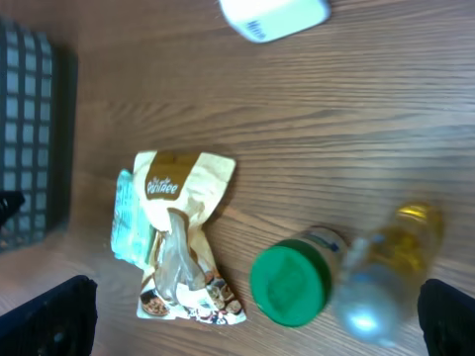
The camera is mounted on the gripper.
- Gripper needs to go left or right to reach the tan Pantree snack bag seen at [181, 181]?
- Left
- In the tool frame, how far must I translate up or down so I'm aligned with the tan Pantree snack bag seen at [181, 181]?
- 82 millimetres down
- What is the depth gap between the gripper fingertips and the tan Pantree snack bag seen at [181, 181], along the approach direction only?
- 250 millimetres
